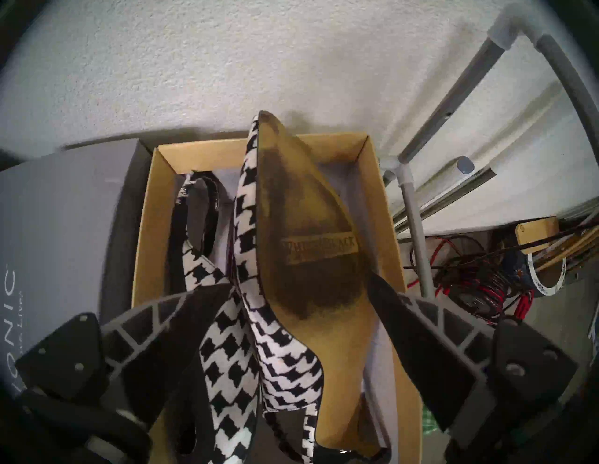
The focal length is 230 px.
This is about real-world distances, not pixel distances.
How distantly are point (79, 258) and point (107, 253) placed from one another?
0.059 ft

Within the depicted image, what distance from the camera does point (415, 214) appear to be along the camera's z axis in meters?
0.220

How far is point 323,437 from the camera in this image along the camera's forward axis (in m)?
0.127

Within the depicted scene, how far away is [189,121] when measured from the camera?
206mm

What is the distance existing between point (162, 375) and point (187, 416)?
63 millimetres

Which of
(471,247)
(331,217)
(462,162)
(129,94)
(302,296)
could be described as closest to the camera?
(302,296)

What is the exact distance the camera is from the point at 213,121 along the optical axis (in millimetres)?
209

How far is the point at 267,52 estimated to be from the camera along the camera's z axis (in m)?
0.147

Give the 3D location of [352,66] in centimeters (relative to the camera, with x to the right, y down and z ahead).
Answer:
(4.3, -12.4, 16.2)

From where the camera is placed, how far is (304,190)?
0.392 ft

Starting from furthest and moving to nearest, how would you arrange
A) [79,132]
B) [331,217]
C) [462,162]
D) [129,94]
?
[462,162] → [79,132] → [129,94] → [331,217]

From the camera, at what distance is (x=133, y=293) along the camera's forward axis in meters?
0.112

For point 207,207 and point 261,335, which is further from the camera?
point 207,207

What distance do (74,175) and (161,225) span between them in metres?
0.063

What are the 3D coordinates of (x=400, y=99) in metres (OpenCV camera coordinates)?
(0.097, -0.119, 0.197)

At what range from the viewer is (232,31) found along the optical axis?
0.420 ft

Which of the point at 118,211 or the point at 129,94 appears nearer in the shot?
the point at 118,211

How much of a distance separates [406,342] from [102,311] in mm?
135

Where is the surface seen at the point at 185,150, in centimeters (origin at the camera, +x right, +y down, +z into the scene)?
(-7.5, -5.2, 14.8)

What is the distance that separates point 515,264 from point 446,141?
1.062m

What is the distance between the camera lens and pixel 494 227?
1026 mm

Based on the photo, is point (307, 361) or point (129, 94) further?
point (129, 94)

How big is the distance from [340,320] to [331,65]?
177mm
